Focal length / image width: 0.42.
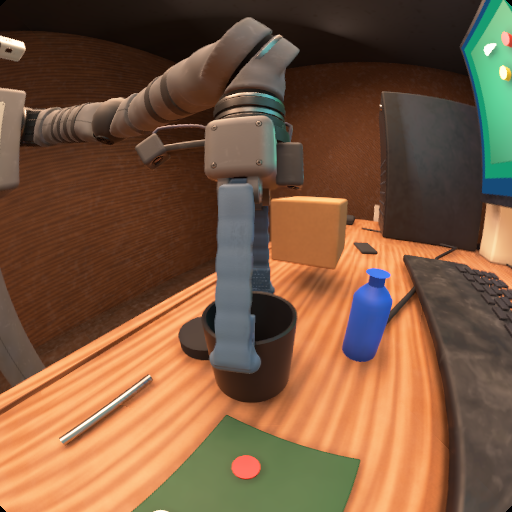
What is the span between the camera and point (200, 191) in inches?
98.69

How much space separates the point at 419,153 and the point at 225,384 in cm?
101.9

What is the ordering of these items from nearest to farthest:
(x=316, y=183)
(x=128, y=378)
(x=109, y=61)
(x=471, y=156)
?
(x=128, y=378) → (x=471, y=156) → (x=109, y=61) → (x=316, y=183)

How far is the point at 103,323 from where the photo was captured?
1.406 meters

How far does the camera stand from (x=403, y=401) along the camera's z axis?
15.7 centimetres

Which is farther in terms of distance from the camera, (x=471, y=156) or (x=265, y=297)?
(x=471, y=156)

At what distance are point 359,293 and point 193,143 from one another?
0.759 ft

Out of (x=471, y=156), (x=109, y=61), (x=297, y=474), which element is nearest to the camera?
(x=297, y=474)

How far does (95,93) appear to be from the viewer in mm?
1073

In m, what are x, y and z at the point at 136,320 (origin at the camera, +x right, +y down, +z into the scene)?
(-0.199, 0.107, 0.310)

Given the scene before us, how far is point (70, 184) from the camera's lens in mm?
1156

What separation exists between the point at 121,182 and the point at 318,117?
2179mm

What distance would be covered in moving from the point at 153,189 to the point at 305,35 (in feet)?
7.174

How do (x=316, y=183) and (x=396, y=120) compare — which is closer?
(x=396, y=120)

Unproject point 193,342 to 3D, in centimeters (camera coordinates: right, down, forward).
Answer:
(-7.9, 11.0, 25.1)

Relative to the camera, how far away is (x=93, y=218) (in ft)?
4.594

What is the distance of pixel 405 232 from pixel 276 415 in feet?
3.007

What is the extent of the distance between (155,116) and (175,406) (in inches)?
13.99

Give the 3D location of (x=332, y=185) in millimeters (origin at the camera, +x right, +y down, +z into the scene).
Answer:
(863, -796, 2240)

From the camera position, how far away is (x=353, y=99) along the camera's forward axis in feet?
5.855

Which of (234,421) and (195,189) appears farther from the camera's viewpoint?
(195,189)

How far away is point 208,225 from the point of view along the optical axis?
2.741m

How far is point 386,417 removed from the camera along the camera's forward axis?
0.146m
